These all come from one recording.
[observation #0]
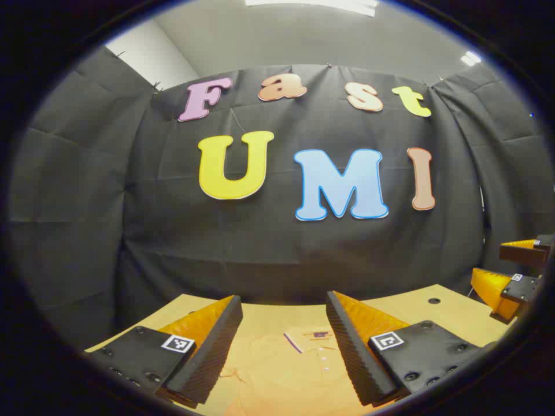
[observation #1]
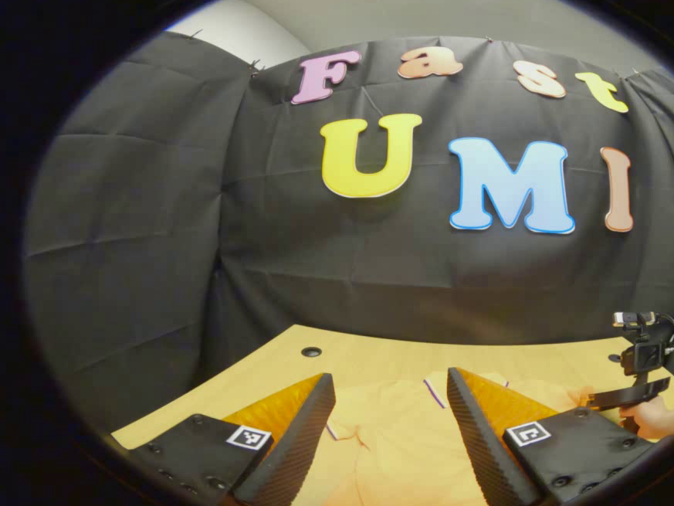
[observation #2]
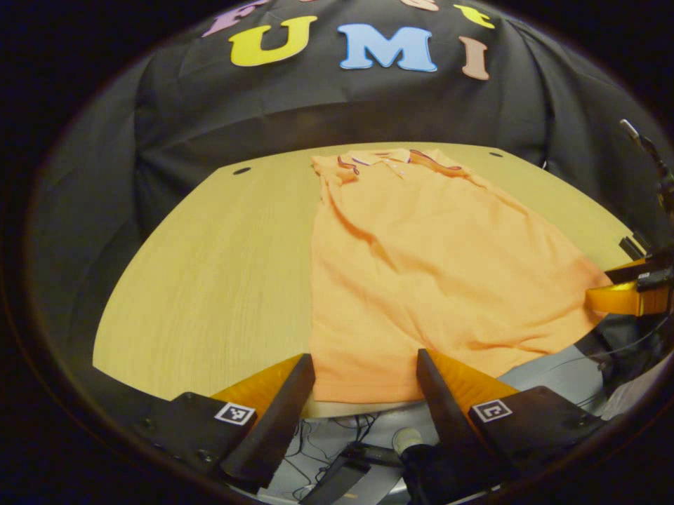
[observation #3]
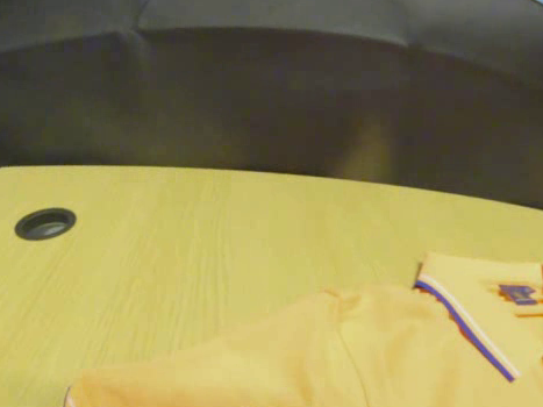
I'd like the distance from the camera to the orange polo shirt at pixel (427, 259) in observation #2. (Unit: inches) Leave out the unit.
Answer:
8.8
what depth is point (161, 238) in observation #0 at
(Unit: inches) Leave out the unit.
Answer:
29.3
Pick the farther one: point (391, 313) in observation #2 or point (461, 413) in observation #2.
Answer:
point (391, 313) in observation #2
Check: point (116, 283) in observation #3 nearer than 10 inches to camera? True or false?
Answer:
True.
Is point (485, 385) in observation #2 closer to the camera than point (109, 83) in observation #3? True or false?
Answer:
True.
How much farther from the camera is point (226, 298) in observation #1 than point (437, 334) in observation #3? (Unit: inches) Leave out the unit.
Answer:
33.3
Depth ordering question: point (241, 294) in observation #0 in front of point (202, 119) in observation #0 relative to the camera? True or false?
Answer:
True.
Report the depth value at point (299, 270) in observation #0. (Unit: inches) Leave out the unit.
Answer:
26.5
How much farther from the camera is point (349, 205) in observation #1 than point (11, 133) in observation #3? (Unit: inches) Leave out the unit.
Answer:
14.1
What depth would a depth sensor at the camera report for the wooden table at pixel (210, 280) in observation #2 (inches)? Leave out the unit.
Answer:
9.3
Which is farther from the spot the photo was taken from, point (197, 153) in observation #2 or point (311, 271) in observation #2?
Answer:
point (197, 153) in observation #2
